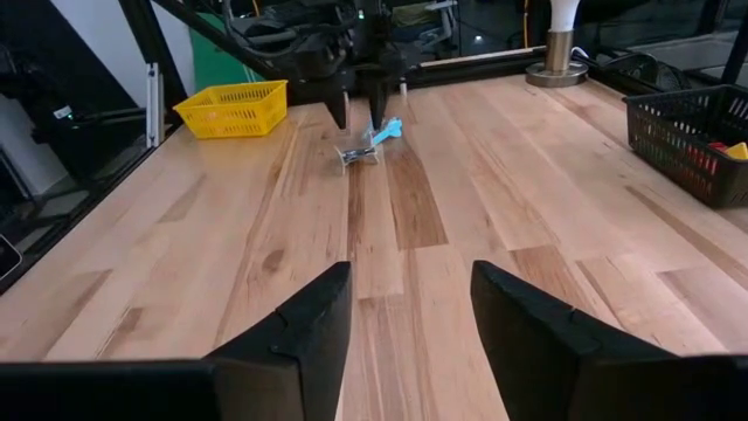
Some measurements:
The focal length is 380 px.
Relative to the camera, the black basket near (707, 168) sits at a depth of 31 centimetres.
Taken left-right from the claw, the black basket is located 26 centimetres to the right.
